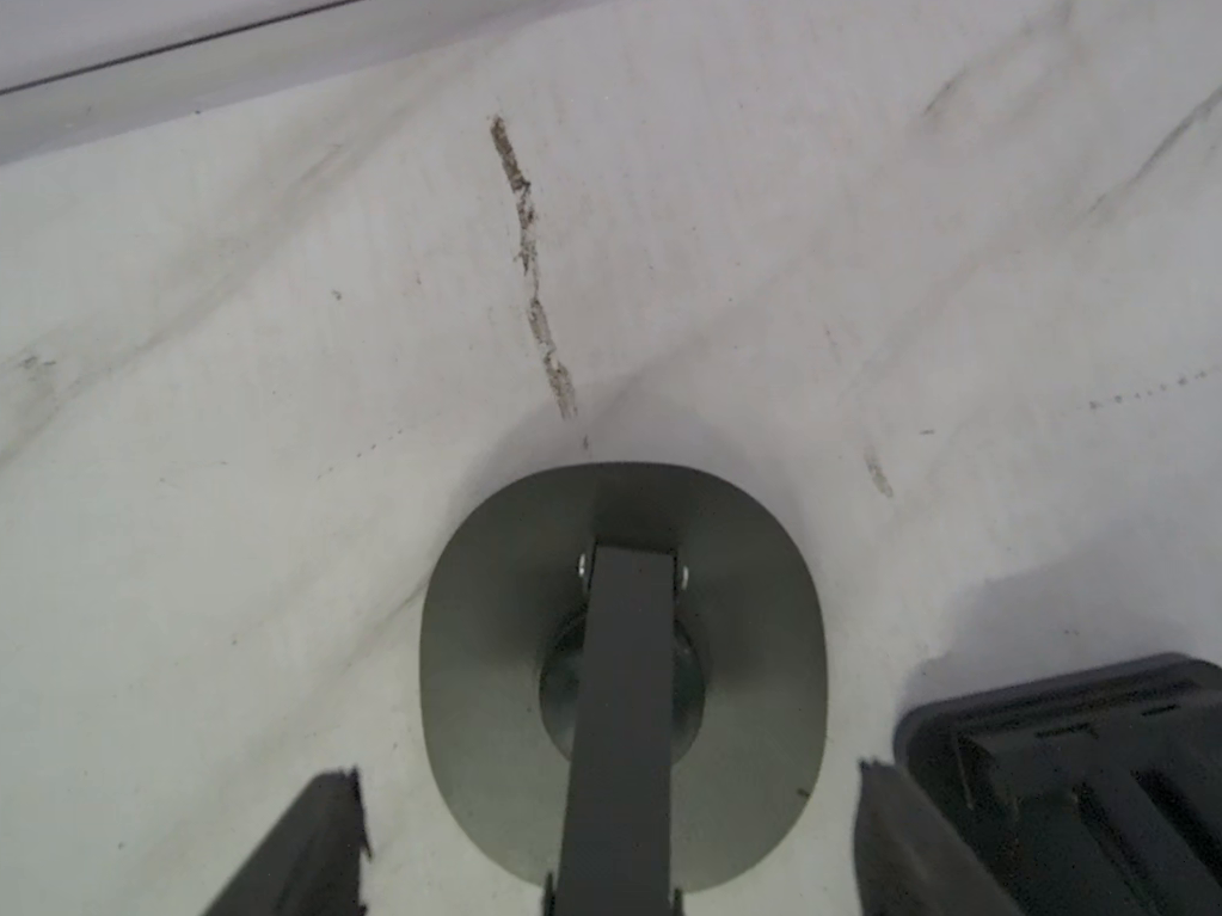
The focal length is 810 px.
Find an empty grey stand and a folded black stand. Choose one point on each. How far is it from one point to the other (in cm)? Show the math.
Empty grey stand: pixel (497, 650), depth: about 16.6 cm
Folded black stand: pixel (1116, 799), depth: about 13.7 cm
Gap across the image: about 11.0 cm
Depth gap = 16.6 - 13.7 = 2.9 cm
Straight-line distance = sqrt(gap across the image^2 + depth gap^2) = sqrt(11.0^2 + 2.9^2) = 11.4 cm
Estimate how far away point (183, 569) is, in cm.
17.9
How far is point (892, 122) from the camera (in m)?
0.20
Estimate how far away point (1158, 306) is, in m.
0.19
